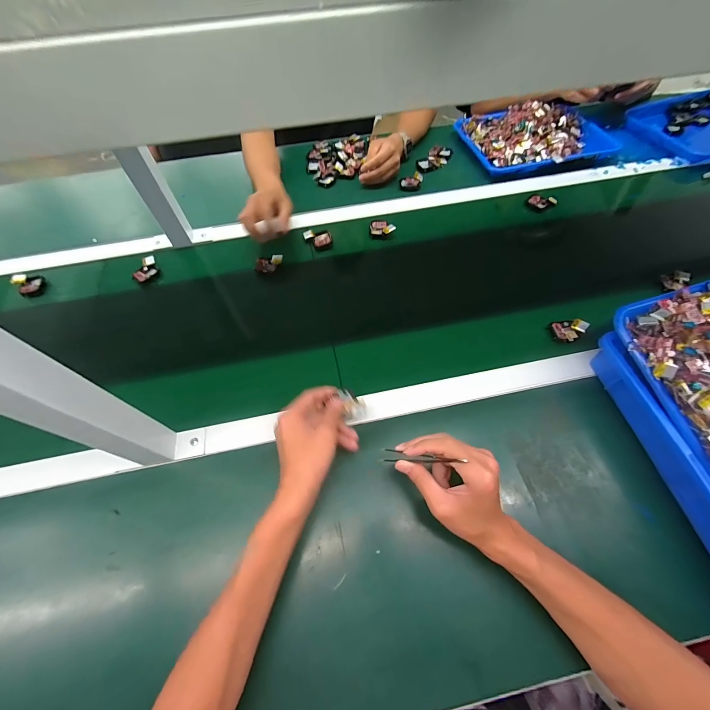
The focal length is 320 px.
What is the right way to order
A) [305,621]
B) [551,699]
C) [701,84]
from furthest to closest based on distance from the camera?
[701,84], [551,699], [305,621]

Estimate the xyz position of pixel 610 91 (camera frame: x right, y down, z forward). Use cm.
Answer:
(59.0, -60.9, 74.4)

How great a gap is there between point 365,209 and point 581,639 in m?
0.70

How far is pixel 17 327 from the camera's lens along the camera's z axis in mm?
510

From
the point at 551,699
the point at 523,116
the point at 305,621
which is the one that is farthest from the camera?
the point at 523,116

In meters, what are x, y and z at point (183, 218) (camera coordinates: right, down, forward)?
(-0.335, -0.266, 0.630)

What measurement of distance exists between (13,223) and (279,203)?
26.24 inches

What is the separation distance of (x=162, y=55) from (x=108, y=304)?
39.6 centimetres

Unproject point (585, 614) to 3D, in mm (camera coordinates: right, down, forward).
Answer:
(217, 244, 304)

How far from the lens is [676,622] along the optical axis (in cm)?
34.9

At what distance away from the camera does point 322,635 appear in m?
0.34

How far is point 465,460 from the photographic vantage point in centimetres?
31.4

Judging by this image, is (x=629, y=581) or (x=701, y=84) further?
(x=701, y=84)

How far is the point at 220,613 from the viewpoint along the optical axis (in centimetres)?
28.8

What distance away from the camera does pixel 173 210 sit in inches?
23.62

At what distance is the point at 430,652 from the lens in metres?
0.34

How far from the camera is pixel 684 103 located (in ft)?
2.79

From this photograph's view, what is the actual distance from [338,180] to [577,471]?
2.384ft

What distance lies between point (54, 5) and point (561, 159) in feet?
2.88

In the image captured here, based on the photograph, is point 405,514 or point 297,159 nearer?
point 405,514

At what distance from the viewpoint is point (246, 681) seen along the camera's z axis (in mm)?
299

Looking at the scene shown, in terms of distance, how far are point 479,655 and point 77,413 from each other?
1.515 feet

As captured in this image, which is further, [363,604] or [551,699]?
[551,699]
